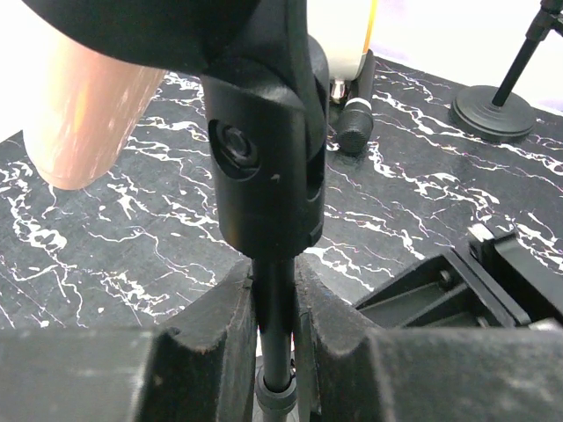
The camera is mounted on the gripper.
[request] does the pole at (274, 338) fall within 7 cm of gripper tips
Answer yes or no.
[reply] Yes
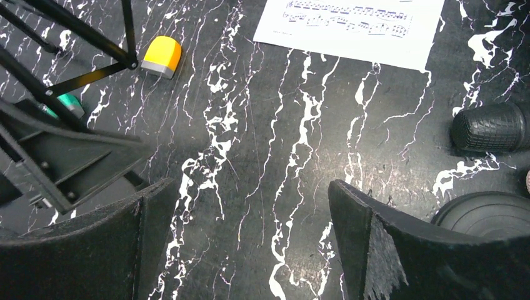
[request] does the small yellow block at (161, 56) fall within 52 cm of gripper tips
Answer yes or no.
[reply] Yes
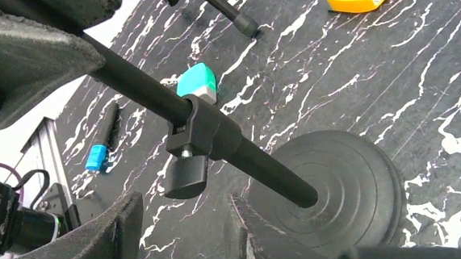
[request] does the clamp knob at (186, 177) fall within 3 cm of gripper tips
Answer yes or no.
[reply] Yes
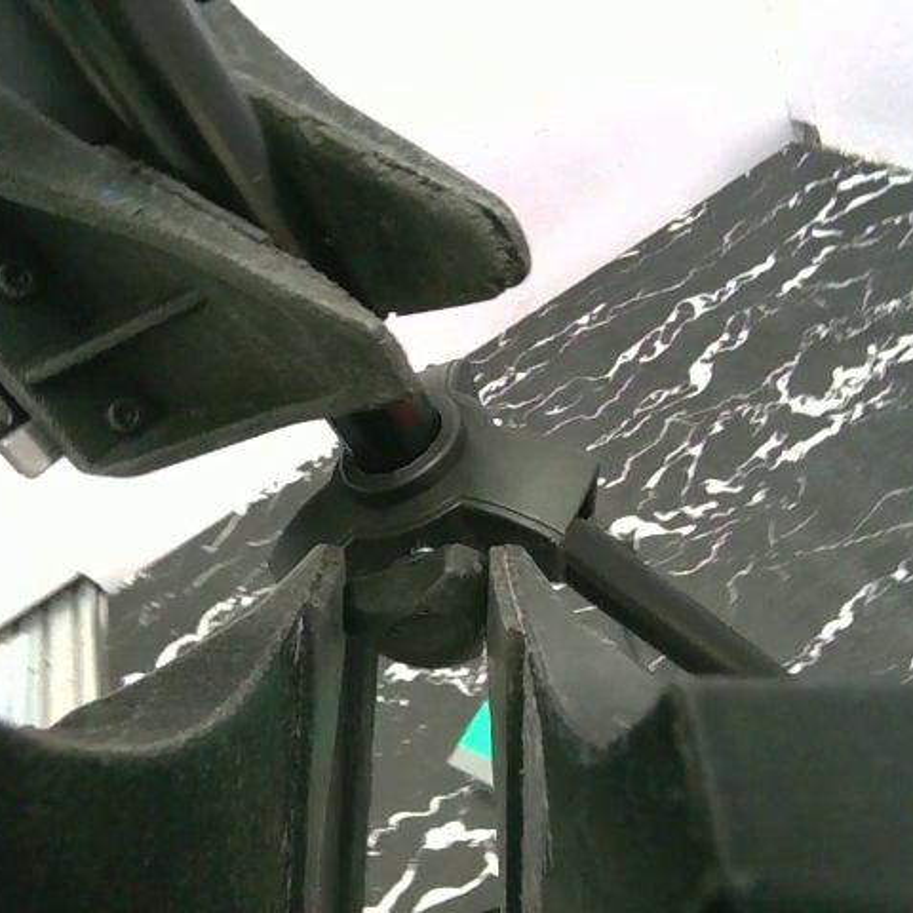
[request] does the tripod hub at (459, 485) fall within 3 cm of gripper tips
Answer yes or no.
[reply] Yes
